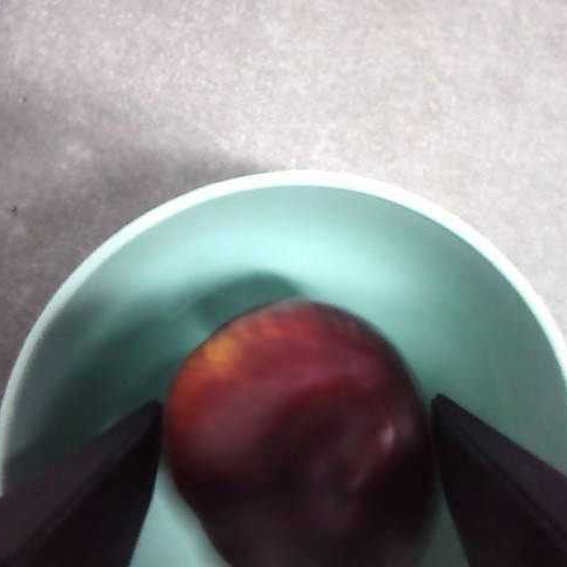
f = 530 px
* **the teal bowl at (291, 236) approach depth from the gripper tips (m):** 0.028
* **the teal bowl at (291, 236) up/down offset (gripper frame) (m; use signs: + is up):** 0.034
